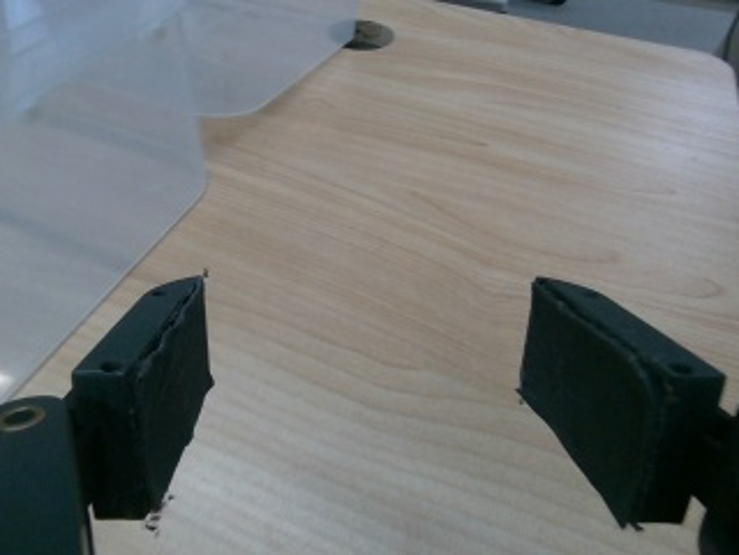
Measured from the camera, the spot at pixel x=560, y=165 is 28.2 cm away.
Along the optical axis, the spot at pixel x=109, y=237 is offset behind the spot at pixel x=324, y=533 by 4.3 cm.
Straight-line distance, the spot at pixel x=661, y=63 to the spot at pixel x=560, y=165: 16.4 cm.
